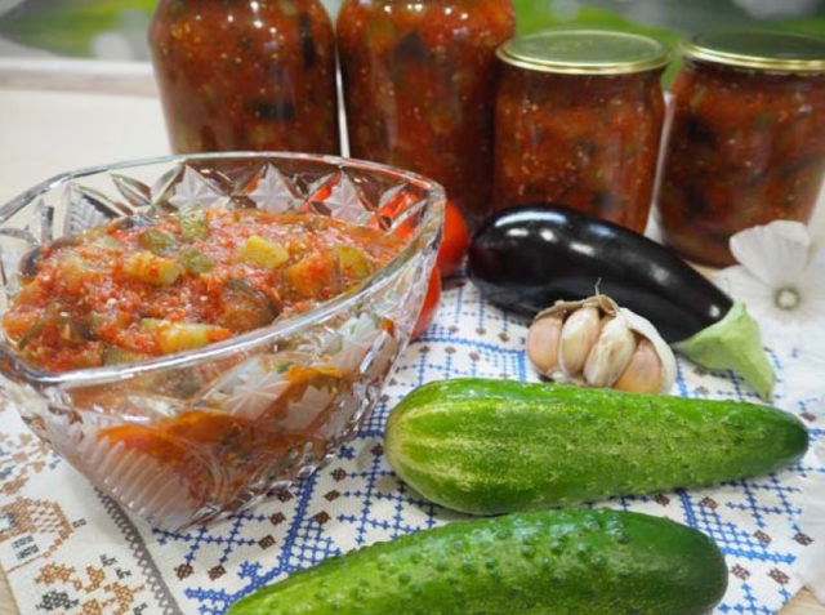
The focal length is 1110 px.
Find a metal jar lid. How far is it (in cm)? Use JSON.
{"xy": [584, 52], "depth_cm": 52.9}
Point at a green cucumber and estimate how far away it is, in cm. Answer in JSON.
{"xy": [574, 444], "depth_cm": 41.4}
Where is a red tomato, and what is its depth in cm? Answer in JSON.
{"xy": [453, 241], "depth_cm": 54.5}
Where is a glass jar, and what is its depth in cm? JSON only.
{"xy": [579, 123], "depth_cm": 52.2}
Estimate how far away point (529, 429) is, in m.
0.41
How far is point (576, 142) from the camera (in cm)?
52.6
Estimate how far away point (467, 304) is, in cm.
54.2
